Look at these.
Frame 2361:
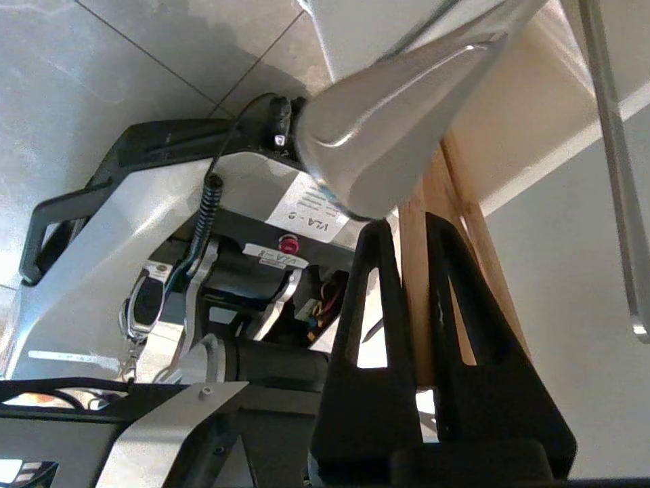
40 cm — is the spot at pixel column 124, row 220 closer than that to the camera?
No
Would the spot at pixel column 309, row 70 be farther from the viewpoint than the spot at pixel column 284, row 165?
Yes
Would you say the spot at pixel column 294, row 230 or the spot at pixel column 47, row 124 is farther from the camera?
The spot at pixel column 47, row 124 is deeper.
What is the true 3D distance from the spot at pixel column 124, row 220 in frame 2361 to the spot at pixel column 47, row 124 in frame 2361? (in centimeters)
Estimated: 29.6 cm.
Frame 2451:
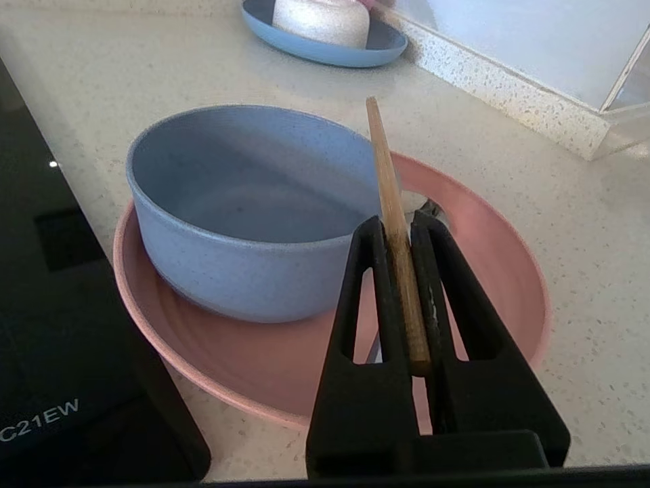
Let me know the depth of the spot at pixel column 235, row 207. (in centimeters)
It's about 24.1 cm away.
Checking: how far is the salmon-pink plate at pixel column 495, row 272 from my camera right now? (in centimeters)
Around 22.9 cm.
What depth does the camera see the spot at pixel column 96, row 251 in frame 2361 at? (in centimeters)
I'd say 60.6 cm.
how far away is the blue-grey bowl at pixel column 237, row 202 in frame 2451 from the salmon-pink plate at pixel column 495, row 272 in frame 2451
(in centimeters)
It comes to 14.4 cm.
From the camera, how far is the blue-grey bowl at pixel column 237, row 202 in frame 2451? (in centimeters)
Estimated at 24.3 cm.
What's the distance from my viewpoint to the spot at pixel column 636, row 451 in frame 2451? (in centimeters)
It's roughly 17.2 cm from the lens.
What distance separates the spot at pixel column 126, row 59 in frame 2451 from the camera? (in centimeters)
The depth is 40.1 cm.
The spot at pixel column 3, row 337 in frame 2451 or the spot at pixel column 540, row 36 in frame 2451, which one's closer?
Looks like the spot at pixel column 3, row 337 in frame 2451.
